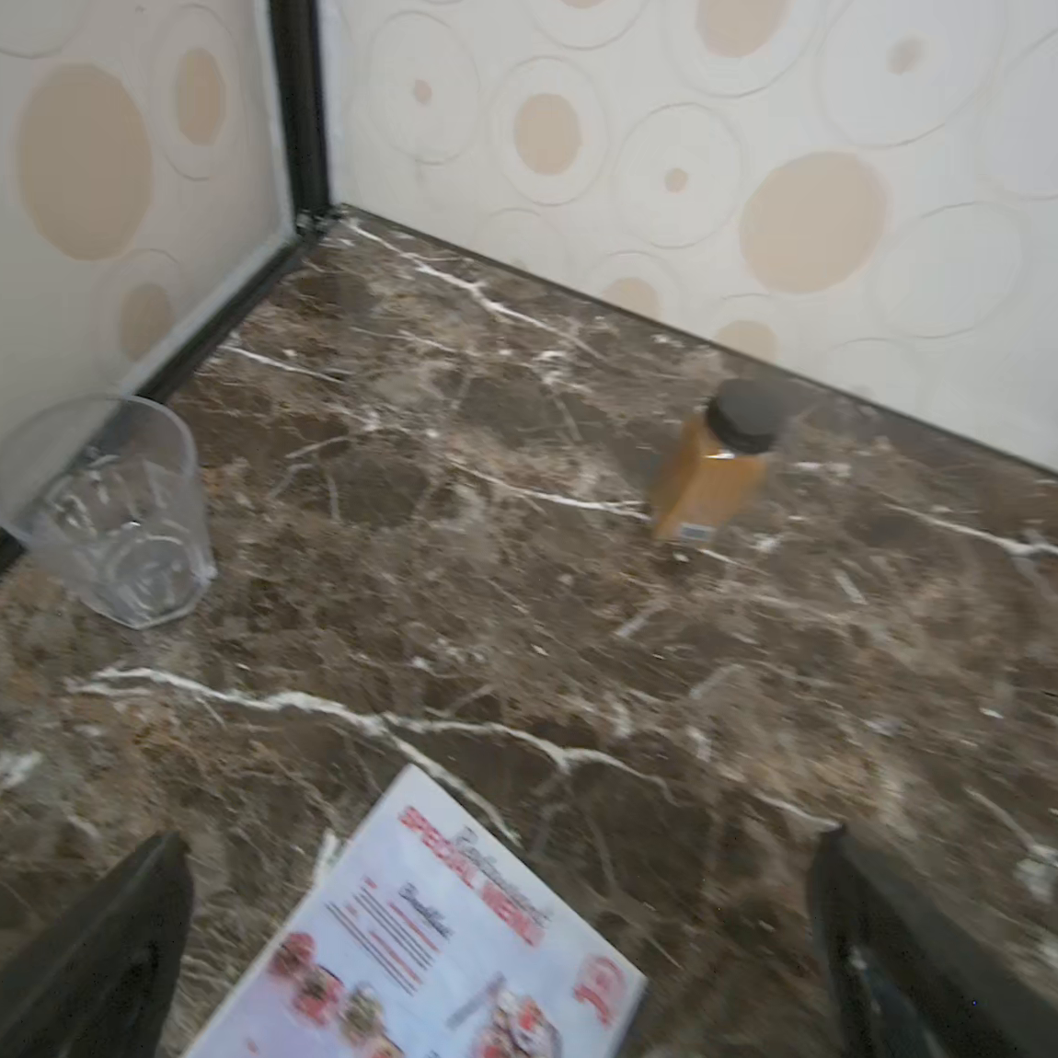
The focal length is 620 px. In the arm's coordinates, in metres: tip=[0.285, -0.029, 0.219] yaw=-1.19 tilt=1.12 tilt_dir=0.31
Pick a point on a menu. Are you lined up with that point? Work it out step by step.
Menu: at (432, 967)
Spot straight below the gripper: (428, 967)
Offset right in the image ≈ 0.001 m
Offset up in the image ≈ 0.000 m
Image right, in the arm's axes = (cos(yaw), sin(yaw)) = (cos(-1.19), sin(-1.19)) = (0.372, -0.928)
Image up, in the arm's axes = (-sin(yaw), cos(yaw)) = (0.928, 0.372)
Move = offset right * image right + offset up * image up = 0.001 * (0.372, -0.928) + 0.000 * (0.928, 0.372) = (0.000, -0.001) m
Goal = tip + move = (0.285, -0.029) + (0.000, -0.001) = (0.285, -0.030) m
Length of the move = sqrt(0.000^2 + (-0.001)^2) = 0.001 m
Lined up (within 0.02 m)? 0.001 < 0.02, so yes
